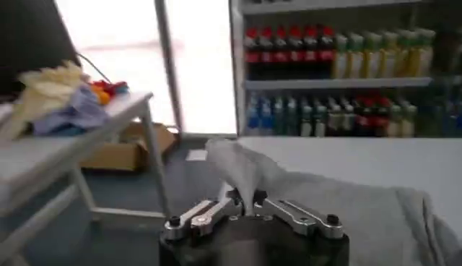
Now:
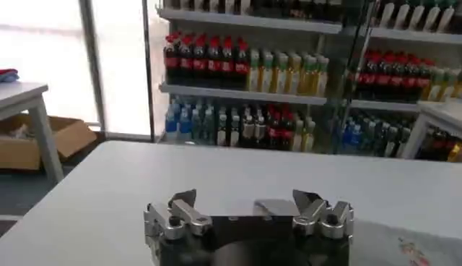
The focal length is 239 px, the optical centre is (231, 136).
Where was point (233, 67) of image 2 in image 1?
[317, 55]
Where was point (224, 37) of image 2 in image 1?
[304, 26]
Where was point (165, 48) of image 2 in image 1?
[246, 44]
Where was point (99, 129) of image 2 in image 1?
[176, 130]
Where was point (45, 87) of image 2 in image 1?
[151, 94]
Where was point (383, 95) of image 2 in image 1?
out of view
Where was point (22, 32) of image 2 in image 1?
[112, 50]
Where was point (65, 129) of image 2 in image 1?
hidden
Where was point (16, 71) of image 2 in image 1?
[125, 82]
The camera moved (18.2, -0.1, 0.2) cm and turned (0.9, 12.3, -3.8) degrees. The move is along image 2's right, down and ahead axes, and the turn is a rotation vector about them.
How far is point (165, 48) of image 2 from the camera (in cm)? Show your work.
In image 1: (246, 44)
Lens distortion: small
With the camera's turn undone = (246, 44) rotated by (-0.9, -12.3, 3.8) degrees = (200, 47)
Shift in x = 200 - 165 = 35 px
Pixels from centre = 200 - 231 = -31 px
Depth = (focal length * move right - pixels from centre * move ahead) / shift = (239 * 18.2 - (-31) * 0.2) / 35 = (4349.8 - (-6.2)) / 35 = 4356 / 35 = 124.5 cm
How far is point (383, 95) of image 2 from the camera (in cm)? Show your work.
In image 1: out of view, so can't triangulate
Estimated depth: about 130.5 cm
